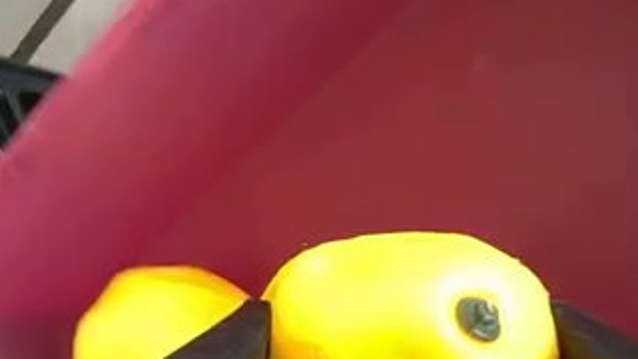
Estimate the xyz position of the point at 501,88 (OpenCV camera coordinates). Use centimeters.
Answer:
(4.7, -2.3, 16.6)

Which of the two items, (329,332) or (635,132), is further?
(635,132)

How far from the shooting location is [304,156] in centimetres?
19.5

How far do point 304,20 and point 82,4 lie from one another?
1653 mm

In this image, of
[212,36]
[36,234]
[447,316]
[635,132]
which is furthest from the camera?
[36,234]

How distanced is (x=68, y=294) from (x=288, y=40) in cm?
11.7

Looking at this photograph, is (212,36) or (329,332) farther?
(212,36)

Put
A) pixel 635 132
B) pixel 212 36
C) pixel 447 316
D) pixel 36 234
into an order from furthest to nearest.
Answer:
1. pixel 36 234
2. pixel 212 36
3. pixel 635 132
4. pixel 447 316

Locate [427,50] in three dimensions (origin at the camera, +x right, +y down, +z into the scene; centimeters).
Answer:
(3.0, -3.5, 17.9)

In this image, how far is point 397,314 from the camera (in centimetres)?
8.9

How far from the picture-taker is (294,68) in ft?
0.618

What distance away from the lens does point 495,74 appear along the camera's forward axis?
0.548 ft

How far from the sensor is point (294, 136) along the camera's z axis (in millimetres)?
198

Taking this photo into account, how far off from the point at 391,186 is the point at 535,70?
48mm

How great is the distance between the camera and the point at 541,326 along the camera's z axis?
0.301ft

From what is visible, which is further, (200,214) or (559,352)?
(200,214)

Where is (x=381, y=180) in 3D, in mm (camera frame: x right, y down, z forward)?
(18, 0, 180)

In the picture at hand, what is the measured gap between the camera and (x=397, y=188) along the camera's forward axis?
177 millimetres

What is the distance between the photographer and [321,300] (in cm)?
9.5

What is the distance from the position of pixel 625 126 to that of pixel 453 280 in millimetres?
80

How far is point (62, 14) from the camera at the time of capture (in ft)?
5.614

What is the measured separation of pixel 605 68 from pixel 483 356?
9.5 cm

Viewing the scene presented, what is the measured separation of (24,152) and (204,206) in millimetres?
58
